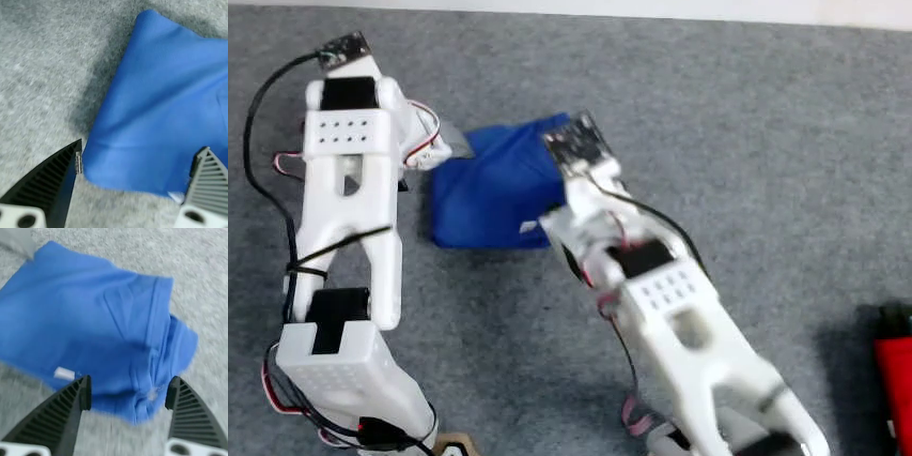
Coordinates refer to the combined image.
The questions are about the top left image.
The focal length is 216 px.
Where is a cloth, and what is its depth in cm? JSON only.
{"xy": [169, 105], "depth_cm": 15.2}
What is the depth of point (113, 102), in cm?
15.5
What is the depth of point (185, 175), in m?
0.164
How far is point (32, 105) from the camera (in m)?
0.189
